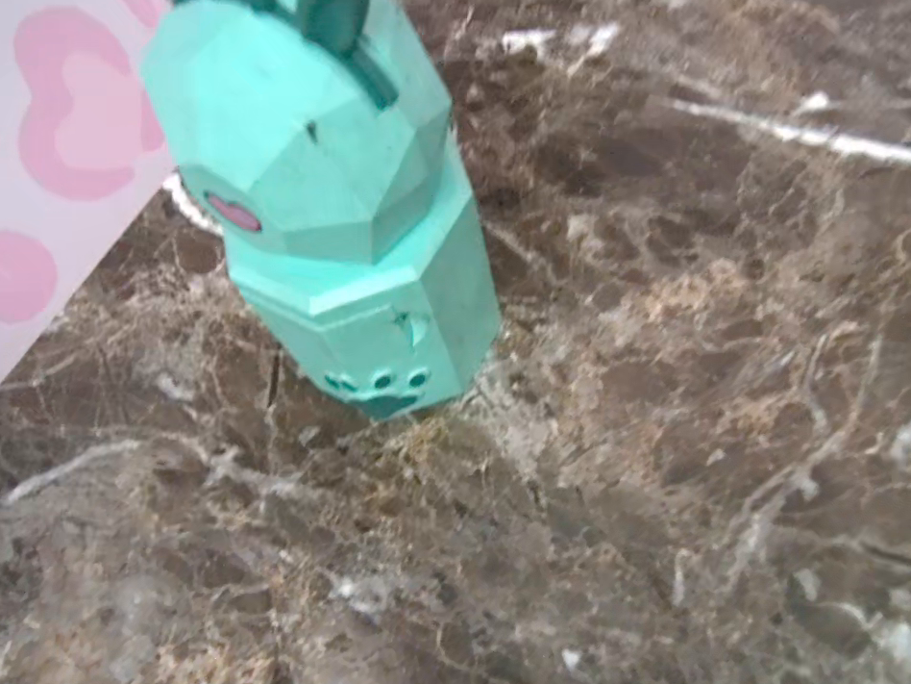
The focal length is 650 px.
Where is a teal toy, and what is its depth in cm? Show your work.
Position in the image: (333, 180)
Edges: (188, 192), (446, 91)
Size in the image = sqrt((446 - 188)**2 + (192 - 91)**2) = 277 px
Physical size ~ 5.3 cm
Distance from the camera = focal length * physical size / size in the image = 650 * 5.3 / 277 = 12.4 cm
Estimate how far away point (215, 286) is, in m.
0.214
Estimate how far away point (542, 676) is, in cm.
15.3
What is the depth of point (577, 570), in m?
0.162
